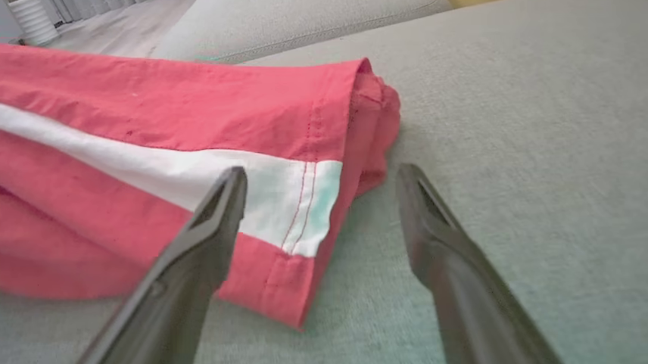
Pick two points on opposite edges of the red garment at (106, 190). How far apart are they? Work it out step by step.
Real span ≈ 13.6 cm
Edges: (99, 295), (116, 57)
Apparent span = √((116 - 99)² + (295 - 57)²) = 239 px
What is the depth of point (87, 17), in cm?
355.6
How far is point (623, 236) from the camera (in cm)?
15.6
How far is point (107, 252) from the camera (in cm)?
17.5
